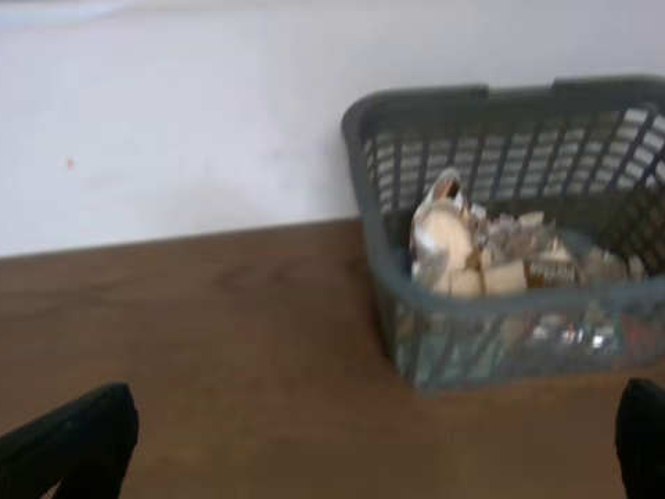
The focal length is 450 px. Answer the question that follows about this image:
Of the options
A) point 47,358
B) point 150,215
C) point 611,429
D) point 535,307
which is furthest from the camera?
point 150,215

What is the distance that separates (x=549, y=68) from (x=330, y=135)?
1.044ft

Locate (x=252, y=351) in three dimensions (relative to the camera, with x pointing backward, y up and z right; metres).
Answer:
(-0.619, -0.139, -0.108)

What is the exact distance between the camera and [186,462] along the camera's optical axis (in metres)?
0.53

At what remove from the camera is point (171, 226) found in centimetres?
73.5

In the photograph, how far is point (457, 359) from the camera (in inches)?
18.35

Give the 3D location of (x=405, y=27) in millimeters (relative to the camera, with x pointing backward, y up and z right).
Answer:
(-541, 270, 89)

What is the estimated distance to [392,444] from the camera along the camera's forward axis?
1.751 feet

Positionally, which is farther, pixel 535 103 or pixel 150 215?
pixel 150 215

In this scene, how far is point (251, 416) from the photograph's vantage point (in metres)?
0.56

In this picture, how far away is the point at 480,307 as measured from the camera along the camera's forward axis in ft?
1.12

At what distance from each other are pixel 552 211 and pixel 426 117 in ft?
0.91

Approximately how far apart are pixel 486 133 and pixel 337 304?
1.020 ft

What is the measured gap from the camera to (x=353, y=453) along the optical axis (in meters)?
0.53

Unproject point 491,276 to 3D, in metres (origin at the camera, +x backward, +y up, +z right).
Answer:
(-0.512, -0.031, 0.183)

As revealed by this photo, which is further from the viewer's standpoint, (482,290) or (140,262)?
(140,262)

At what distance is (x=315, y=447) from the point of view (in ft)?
1.76

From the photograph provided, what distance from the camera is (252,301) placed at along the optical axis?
67.1 centimetres

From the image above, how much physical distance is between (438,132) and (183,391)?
0.46 metres

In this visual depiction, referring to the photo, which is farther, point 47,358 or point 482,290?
point 47,358

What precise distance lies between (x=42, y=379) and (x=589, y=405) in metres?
0.71

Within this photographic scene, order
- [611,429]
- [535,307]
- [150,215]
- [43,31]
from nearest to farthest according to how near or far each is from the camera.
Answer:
[535,307] < [43,31] < [611,429] < [150,215]

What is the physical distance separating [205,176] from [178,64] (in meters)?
0.17
